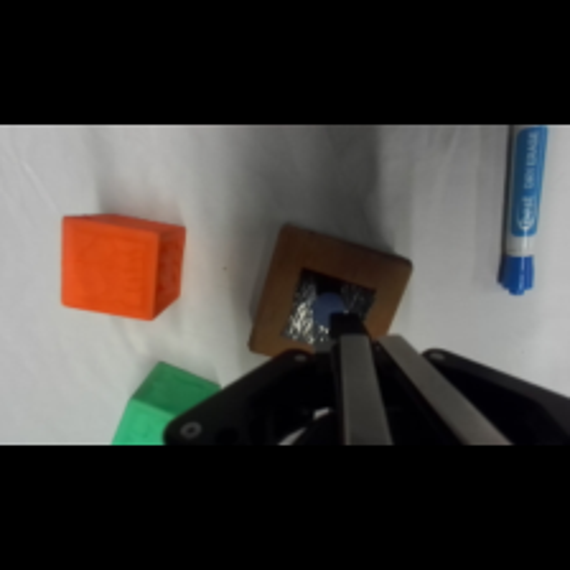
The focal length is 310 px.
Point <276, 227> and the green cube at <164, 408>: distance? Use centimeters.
15.1
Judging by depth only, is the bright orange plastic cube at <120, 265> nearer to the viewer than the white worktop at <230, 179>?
yes
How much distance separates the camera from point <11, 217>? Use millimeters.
228
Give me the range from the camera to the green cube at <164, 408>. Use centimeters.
21.3
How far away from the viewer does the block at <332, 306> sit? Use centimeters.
20.6
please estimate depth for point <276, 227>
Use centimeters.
23.0
